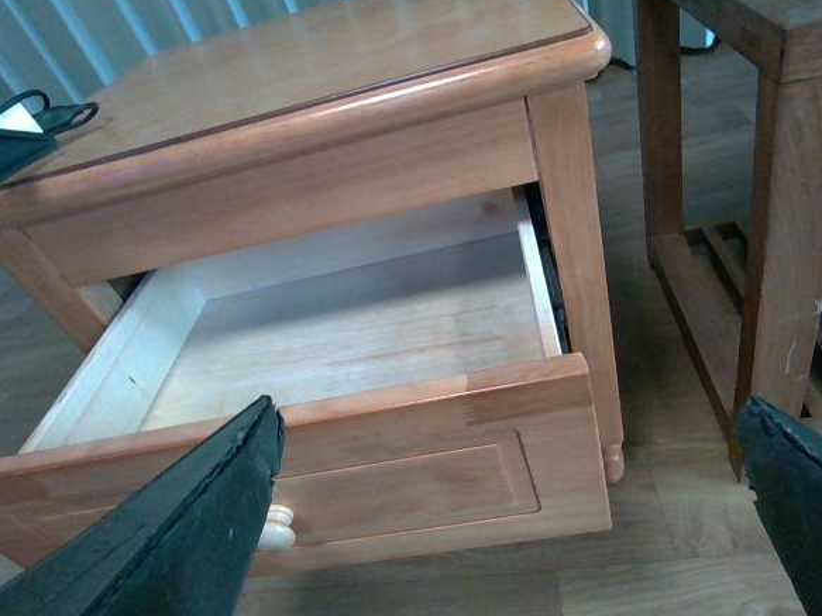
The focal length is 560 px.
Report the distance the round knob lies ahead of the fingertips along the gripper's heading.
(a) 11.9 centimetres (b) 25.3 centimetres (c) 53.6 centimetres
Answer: a
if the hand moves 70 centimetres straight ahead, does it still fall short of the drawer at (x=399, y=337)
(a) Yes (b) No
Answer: b
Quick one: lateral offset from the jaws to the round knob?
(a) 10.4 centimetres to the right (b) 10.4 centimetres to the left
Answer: b
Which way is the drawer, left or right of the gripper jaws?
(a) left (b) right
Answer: a
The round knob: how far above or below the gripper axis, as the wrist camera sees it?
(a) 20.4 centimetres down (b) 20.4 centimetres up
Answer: a
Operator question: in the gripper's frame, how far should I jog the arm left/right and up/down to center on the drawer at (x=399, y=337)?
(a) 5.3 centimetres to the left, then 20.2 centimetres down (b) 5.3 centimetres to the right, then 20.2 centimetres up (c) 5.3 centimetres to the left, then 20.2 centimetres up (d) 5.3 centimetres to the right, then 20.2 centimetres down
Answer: a
